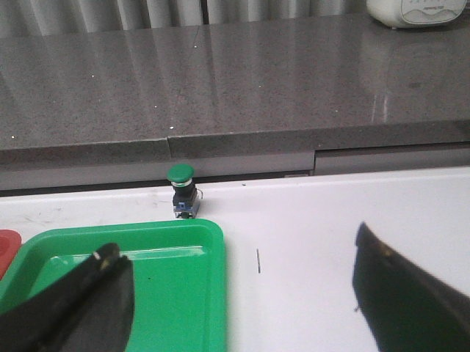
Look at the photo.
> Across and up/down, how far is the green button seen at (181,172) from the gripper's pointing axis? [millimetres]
76 millimetres to the left; 110 millimetres down
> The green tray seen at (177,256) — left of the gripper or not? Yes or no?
yes
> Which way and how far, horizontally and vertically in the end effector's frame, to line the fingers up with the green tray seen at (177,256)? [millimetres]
77 millimetres to the left; 200 millimetres down
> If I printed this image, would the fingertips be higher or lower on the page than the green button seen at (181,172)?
lower
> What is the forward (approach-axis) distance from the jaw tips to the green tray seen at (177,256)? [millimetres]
around 299 millimetres
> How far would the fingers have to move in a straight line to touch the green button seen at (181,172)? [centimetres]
around 38.8 centimetres
